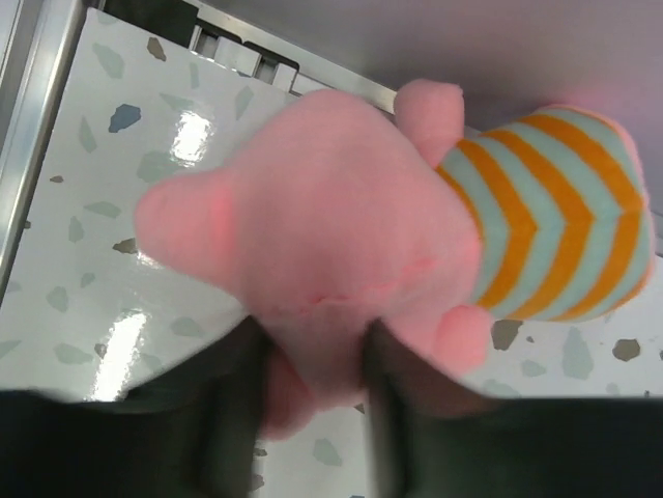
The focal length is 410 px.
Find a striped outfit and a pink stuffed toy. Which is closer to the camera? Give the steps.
Striped outfit: at (549, 186), depth: about 14.7 cm
Pink stuffed toy: at (337, 225), depth: about 11.8 cm
Compare the depths: 11.8 < 14.7
Closer: pink stuffed toy
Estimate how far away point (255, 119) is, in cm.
18.5
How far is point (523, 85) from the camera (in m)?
0.173
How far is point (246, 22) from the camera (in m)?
0.189
